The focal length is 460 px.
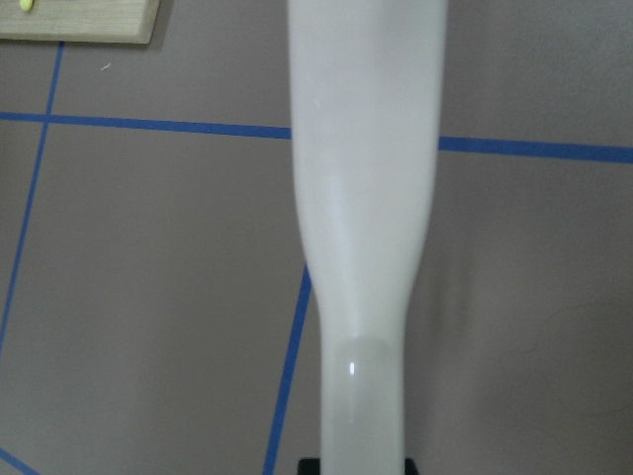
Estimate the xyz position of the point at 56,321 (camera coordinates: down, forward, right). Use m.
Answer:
(0.095, 0.508, -0.290)

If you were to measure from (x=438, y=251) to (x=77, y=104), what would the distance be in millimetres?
447

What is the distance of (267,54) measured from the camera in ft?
1.36

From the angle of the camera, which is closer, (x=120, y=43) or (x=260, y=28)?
(x=260, y=28)

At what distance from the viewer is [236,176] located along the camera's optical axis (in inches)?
16.46

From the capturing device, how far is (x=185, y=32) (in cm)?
46.4

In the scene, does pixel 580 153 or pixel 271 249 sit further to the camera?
pixel 271 249

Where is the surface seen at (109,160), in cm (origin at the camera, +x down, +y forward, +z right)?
(-8.2, 49.5, -22.6)

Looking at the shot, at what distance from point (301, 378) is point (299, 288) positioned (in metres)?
0.07

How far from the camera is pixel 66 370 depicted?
49.5cm

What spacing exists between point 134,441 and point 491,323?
0.35 meters

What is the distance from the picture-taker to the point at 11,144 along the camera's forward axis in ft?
1.90

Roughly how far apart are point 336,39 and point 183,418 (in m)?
0.38

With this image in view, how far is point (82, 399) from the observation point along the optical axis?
0.48 metres

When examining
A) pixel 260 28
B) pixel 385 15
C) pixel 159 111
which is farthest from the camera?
pixel 159 111

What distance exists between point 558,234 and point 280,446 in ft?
0.87

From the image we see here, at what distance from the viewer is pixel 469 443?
0.31 metres

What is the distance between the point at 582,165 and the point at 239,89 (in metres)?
0.29

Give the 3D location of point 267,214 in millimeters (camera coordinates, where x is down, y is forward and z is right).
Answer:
(-19, 399, -44)

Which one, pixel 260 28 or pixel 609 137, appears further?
pixel 260 28

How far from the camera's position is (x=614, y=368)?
0.28 metres

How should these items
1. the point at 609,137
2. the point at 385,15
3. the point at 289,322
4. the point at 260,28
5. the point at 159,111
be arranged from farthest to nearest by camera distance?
the point at 159,111
the point at 260,28
the point at 289,322
the point at 609,137
the point at 385,15

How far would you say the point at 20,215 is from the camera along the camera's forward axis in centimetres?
55.7
